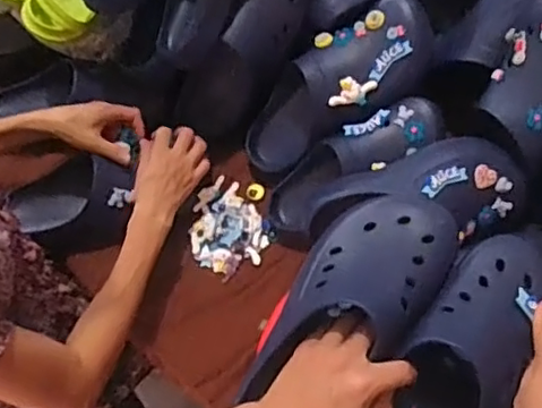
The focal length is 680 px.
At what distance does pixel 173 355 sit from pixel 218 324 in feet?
0.231

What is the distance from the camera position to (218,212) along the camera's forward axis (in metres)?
0.961

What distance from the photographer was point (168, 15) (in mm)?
905

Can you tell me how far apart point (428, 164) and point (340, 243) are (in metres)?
0.239

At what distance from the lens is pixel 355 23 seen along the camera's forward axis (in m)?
0.877

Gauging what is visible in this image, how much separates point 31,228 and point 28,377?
25.1cm

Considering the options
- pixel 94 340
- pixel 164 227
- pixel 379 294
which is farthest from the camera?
pixel 164 227

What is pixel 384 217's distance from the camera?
633 mm

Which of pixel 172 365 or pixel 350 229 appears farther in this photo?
pixel 172 365

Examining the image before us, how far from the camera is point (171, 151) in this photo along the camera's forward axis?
2.979 ft

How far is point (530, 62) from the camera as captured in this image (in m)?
0.814

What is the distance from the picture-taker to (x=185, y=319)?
91.4 centimetres

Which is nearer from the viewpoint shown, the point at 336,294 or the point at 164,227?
the point at 336,294

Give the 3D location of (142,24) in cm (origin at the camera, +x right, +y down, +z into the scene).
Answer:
(-18.0, -25.0, 94.7)

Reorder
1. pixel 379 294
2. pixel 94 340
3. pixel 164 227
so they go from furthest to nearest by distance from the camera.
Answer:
1. pixel 164 227
2. pixel 94 340
3. pixel 379 294

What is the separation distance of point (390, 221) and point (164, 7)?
18.50 inches

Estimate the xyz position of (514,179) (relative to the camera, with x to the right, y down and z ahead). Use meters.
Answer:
(0.298, -0.030, 0.824)

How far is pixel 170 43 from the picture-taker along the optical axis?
0.895 metres

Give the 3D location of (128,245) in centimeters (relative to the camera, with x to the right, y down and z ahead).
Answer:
(-17.6, 5.1, 84.4)

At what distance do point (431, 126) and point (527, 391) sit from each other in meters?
0.418

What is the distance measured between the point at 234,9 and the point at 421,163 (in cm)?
31.6

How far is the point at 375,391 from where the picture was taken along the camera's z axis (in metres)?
0.537
